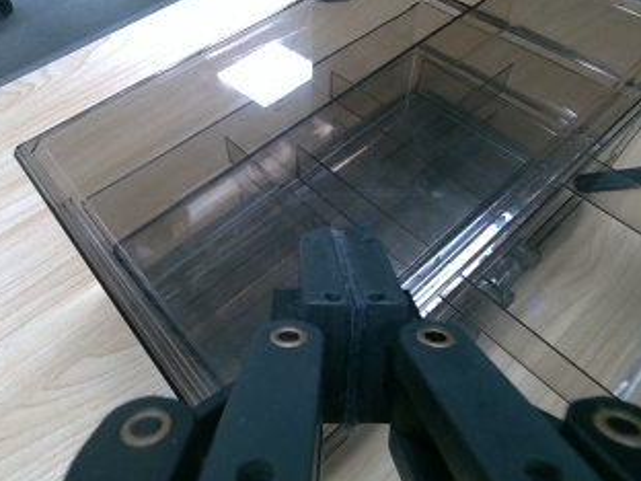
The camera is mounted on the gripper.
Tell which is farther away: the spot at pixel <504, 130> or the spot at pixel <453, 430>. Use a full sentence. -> Of the two, the spot at pixel <504, 130> and the spot at pixel <453, 430>, the farther is the spot at pixel <504, 130>.
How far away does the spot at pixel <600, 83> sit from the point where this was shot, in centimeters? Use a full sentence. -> Relative to the camera, the spot at pixel <600, 83> sits at a depth of 21.8 centimetres.
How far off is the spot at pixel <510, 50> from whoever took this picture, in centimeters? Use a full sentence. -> Looking through the camera, the spot at pixel <510, 50> is about 24.4 centimetres away.
